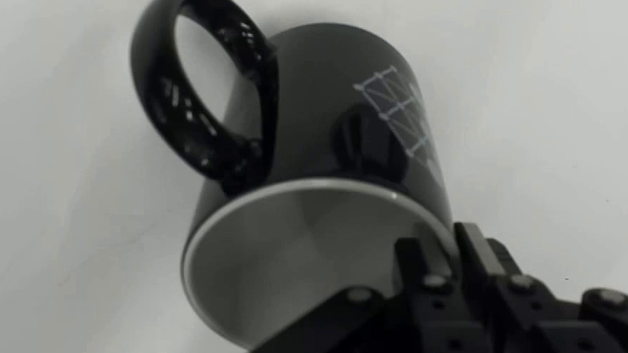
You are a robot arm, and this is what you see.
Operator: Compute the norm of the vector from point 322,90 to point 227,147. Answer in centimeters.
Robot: 4.3 centimeters
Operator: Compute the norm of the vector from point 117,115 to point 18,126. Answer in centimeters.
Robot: 3.6 centimeters
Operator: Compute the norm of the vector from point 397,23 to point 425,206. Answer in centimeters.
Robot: 11.6 centimeters
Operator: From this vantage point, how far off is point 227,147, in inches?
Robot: 5.4 inches
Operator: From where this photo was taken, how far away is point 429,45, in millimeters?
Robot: 237 millimeters
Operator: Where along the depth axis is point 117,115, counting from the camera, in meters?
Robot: 0.219 meters
